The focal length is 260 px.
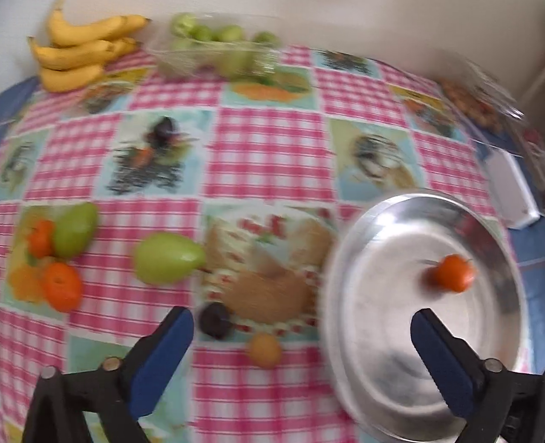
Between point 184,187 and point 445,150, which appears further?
point 445,150

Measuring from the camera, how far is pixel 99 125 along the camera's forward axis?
0.265 m

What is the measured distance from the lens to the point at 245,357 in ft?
0.578

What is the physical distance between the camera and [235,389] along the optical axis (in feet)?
0.537

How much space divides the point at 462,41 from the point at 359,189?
435mm

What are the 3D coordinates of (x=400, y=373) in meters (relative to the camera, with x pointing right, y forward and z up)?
(0.105, 0.174, -0.128)

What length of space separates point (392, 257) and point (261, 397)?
0.165m

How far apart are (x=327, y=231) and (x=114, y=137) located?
26.3cm

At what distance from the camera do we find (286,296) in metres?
0.200

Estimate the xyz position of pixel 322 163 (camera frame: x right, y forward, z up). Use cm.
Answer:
(5.1, 26.4, 6.1)

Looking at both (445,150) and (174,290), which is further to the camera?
(445,150)

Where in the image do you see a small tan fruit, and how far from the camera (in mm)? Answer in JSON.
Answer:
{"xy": [265, 351], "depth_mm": 161}

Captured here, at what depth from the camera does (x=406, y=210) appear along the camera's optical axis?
222 millimetres

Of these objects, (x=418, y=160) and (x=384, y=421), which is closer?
(x=384, y=421)

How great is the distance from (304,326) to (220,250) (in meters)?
0.091

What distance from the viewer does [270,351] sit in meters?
0.161

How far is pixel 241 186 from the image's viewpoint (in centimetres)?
24.1

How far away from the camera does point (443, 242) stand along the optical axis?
0.232m
